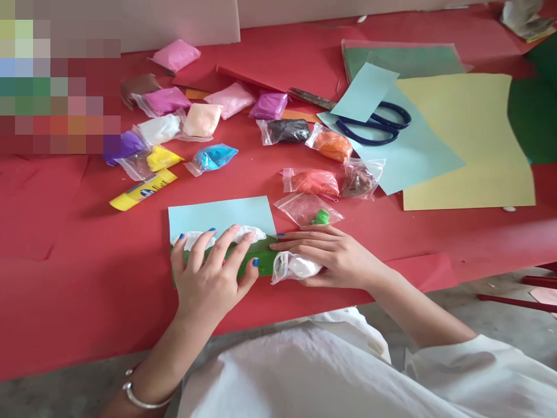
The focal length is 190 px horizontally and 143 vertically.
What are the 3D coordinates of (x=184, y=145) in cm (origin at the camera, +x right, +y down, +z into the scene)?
(-15.0, -13.4, 29.0)

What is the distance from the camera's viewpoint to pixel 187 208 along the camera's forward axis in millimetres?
265

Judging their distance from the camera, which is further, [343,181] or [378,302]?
[343,181]

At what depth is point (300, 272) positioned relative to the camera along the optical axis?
0.211 meters

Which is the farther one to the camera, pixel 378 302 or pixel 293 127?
pixel 293 127

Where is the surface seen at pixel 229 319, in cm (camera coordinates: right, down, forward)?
(-6.5, 19.3, 23.9)

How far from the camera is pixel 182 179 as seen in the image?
274mm

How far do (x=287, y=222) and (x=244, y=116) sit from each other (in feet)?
0.769

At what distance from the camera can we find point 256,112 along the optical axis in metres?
0.286

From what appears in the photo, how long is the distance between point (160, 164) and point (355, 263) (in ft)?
1.024

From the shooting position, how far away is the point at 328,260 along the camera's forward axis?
0.211 m

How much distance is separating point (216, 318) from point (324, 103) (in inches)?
17.02

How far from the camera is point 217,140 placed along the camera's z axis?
295 mm

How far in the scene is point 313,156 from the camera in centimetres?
30.2

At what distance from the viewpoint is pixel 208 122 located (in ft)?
0.918

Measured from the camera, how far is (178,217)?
26.0 centimetres

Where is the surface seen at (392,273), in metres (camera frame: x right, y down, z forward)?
(0.138, 0.105, 0.239)

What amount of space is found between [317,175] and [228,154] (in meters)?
0.130

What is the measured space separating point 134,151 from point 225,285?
0.275 m

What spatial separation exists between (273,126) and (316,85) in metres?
0.144

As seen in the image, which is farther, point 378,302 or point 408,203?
point 408,203
